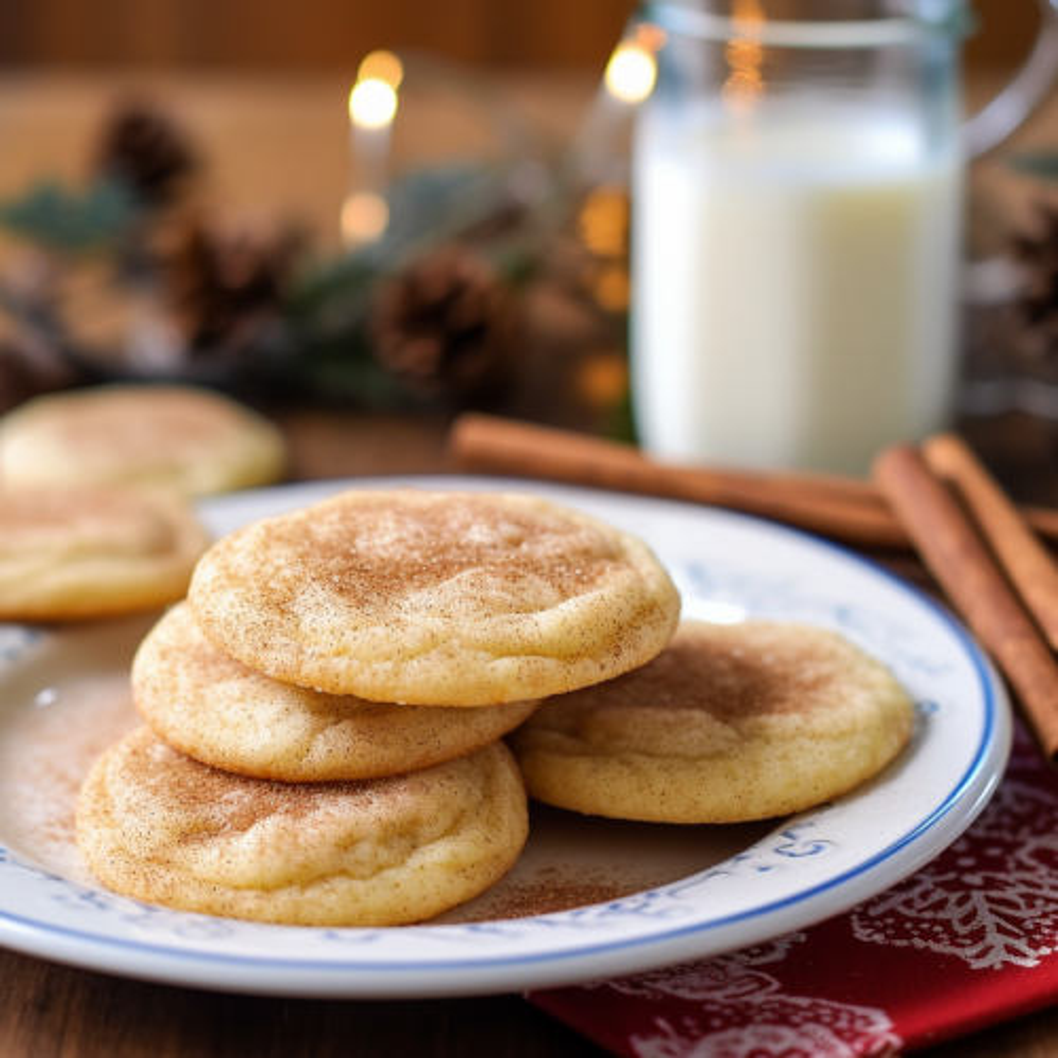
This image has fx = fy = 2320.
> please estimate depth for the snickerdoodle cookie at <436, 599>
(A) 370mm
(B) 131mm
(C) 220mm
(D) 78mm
(A)
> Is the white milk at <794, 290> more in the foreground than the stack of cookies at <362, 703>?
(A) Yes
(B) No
(B)
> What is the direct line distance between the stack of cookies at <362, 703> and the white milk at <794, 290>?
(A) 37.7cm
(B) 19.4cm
(B)
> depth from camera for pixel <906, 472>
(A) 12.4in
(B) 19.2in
(B)
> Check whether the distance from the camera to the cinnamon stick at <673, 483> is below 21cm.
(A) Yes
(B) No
(B)
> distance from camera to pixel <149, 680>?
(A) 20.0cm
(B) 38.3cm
(B)
